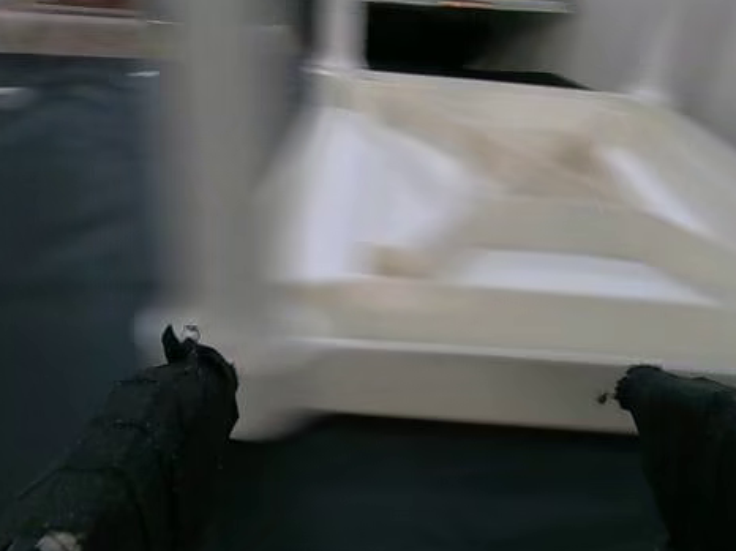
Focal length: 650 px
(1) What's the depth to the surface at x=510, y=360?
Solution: 220 millimeters
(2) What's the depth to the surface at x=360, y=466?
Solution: 220 millimeters
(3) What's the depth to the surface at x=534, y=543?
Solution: 194 millimeters
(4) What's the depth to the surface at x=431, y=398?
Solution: 229 millimeters
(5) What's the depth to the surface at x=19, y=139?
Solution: 502 millimeters
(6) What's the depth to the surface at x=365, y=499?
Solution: 207 millimeters
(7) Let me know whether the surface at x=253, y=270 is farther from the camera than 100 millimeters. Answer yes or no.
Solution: yes
